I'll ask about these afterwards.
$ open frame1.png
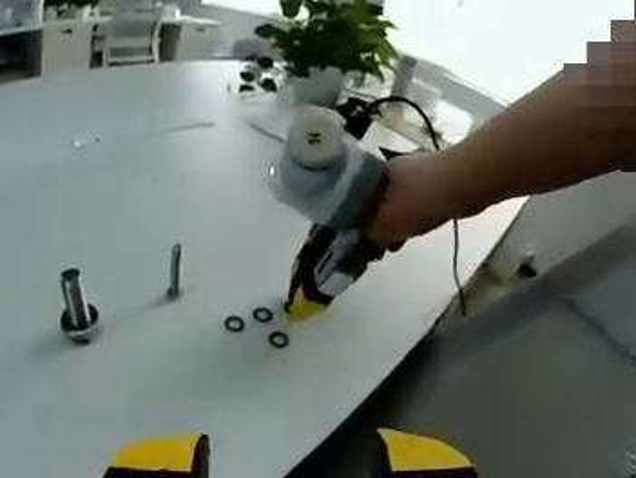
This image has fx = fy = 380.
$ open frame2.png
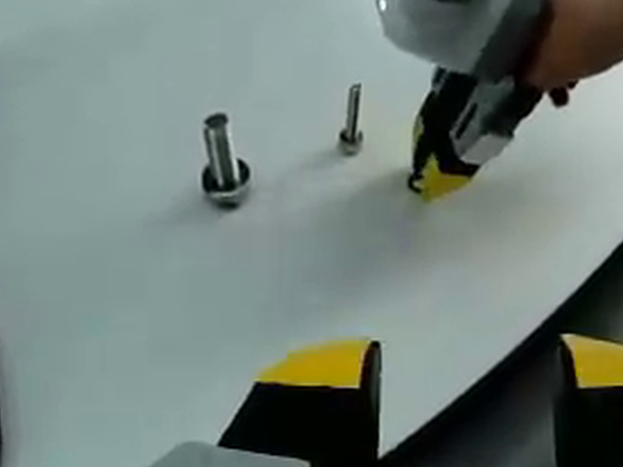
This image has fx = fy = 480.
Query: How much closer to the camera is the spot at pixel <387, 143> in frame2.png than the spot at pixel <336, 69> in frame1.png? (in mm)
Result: 682
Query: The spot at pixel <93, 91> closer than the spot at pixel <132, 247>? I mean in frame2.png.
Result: No
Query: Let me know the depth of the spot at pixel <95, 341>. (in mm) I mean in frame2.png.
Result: 282
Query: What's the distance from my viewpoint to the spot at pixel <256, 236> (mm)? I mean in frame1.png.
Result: 480
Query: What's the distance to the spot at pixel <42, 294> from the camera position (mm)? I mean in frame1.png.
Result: 300
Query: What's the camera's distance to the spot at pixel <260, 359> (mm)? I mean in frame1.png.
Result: 326
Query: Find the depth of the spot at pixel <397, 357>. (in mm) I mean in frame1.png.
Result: 377
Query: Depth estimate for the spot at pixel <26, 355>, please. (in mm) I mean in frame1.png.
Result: 243
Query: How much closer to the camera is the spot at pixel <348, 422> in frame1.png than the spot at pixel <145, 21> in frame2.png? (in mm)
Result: 191
